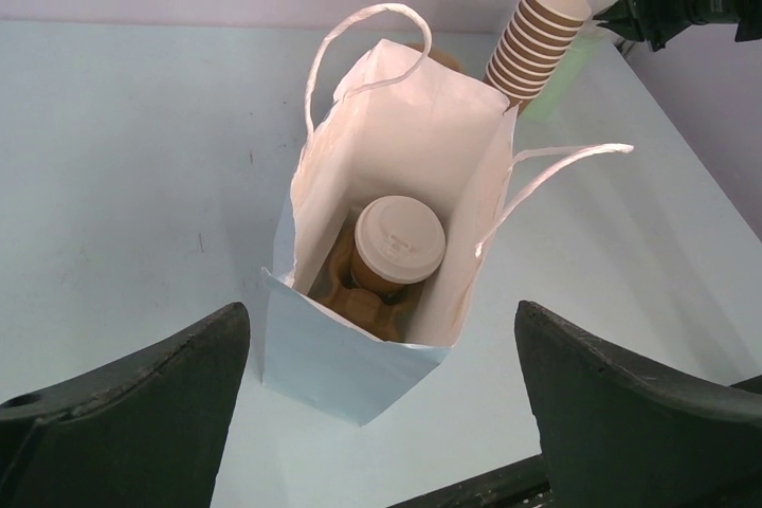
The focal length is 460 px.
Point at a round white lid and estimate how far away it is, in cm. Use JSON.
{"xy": [401, 238], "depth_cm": 42.9}
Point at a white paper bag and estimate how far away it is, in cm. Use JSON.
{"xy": [411, 140], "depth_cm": 40.9}
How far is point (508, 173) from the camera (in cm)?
30.1
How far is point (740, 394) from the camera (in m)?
0.076
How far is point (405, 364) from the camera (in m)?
0.268
